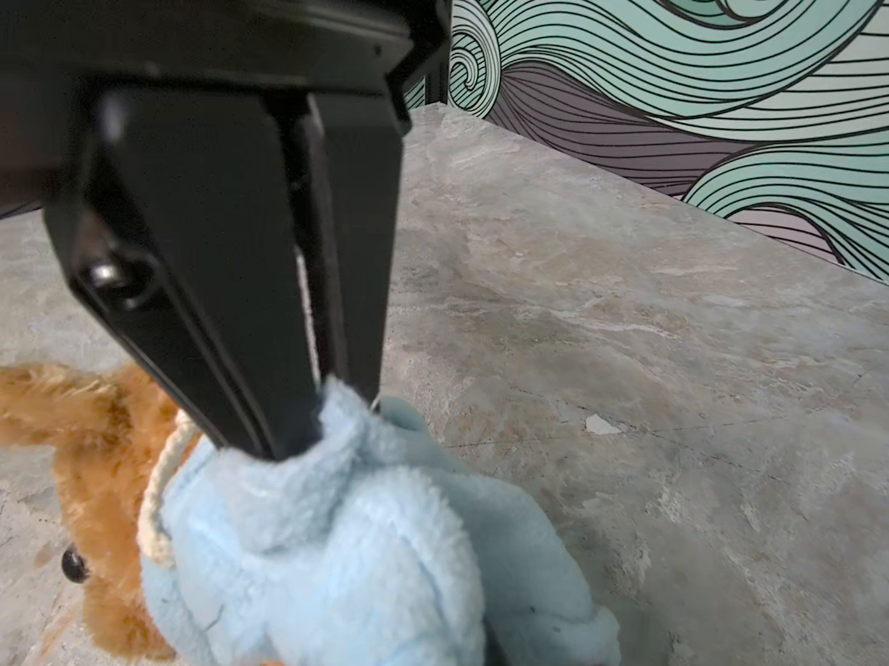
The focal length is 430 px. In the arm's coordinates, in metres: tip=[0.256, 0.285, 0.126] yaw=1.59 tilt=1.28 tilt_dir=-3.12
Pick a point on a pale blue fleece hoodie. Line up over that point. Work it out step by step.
Pale blue fleece hoodie: at (337, 551)
Going straight down, the gripper lands at: (399, 610)
Gap right in the picture ≈ -0.009 m
Gap up in the picture ≈ -0.004 m
Picture right, in the arm's axes = (cos(yaw), sin(yaw)) = (cos(1.59), sin(1.59)) = (-0.019, 1.000)
Picture up, in the arm's axes = (-sin(yaw), cos(yaw)) = (-1.000, -0.019)
Move = gap right × picture right + gap up × picture up = -0.009 × (-0.019, 1.000) + (-0.004) × (-1.000, -0.019) = (0.004, -0.009) m
Goal = tip + move = (0.256, 0.285) + (0.004, -0.009) = (0.260, 0.276) m
Distance to move = √(0.004² + (-0.009)²) = 0.010 m
Lined up before the move (within 0.02 m)? 0.010 < 0.02, so yes
